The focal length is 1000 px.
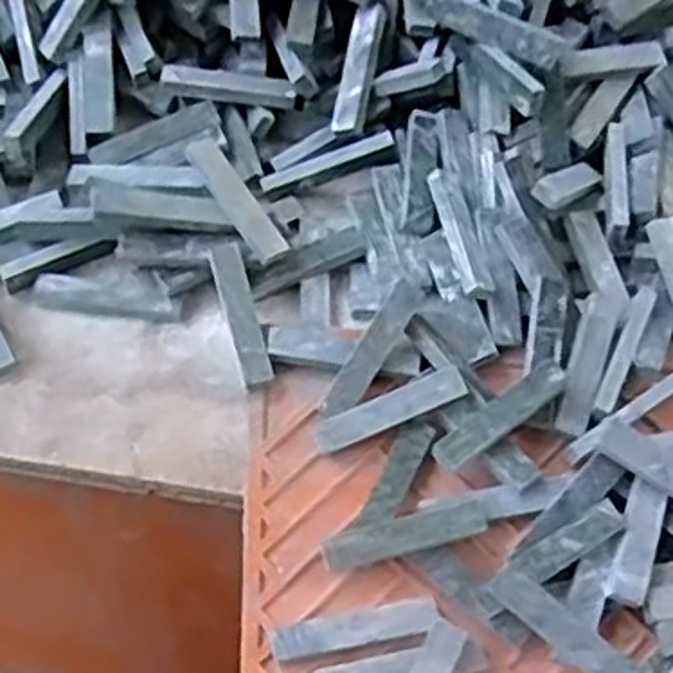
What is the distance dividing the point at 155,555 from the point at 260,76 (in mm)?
288

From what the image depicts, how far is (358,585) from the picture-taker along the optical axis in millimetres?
376

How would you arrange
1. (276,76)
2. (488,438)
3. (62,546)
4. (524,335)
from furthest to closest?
(62,546) → (276,76) → (524,335) → (488,438)

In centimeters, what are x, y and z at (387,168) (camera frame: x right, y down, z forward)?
(2.2, -7.4, 45.4)

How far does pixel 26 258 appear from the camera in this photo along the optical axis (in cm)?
42.1

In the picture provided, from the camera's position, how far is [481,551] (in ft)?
1.264

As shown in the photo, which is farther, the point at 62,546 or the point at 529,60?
the point at 62,546

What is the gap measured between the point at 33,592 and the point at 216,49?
38.6 cm

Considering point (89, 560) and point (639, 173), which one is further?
point (89, 560)

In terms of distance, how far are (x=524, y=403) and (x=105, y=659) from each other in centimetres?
45.9

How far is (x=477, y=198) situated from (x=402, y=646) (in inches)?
7.75

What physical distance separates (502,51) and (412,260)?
0.097 metres

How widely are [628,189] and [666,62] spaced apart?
71 millimetres

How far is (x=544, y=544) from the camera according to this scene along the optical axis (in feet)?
1.203

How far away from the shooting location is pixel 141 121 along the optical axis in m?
0.487

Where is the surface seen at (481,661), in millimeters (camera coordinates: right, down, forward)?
(53, 118, 355)

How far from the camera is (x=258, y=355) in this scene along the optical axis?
0.404 meters

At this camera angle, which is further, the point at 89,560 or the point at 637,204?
the point at 89,560

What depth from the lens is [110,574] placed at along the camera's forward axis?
62.0 centimetres

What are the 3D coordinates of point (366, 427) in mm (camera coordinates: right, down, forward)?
(12, 36, 391)

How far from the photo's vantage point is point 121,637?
68.6 centimetres

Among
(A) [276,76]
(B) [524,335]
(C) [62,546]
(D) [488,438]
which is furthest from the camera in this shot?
(C) [62,546]

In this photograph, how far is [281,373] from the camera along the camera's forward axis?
1.343 feet
